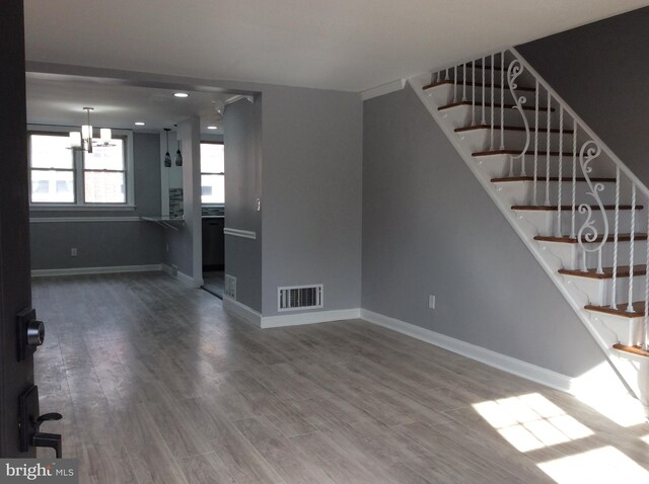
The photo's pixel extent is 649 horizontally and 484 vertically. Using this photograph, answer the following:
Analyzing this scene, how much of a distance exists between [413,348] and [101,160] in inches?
257

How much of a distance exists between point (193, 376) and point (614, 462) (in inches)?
103

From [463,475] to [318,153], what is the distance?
357 cm

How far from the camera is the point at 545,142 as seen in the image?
15.0ft

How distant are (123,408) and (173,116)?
510cm

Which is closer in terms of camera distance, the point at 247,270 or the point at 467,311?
the point at 467,311

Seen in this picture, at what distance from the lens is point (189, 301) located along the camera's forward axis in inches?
263

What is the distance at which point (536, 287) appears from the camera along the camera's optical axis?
12.3ft

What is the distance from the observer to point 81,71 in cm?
450

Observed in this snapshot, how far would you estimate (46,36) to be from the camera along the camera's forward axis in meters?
3.66

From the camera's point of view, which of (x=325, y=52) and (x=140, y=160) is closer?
(x=325, y=52)

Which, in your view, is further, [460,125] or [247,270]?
[247,270]

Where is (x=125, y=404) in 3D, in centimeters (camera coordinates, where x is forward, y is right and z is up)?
(336, -120, -98)

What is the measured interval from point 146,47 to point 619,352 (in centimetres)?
361

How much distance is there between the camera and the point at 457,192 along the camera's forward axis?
4430 millimetres

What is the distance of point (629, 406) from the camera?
3.18 metres

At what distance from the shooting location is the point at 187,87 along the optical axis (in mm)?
4938

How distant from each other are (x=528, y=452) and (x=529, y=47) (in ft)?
12.9

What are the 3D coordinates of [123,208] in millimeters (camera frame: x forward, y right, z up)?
(9141, -3305, 558)

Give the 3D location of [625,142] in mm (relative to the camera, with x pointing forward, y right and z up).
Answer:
(4230, 2285, 759)

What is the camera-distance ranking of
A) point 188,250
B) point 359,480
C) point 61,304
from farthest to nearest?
point 188,250 > point 61,304 > point 359,480

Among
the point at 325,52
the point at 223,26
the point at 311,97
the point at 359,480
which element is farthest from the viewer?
the point at 311,97

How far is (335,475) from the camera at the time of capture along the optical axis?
251cm
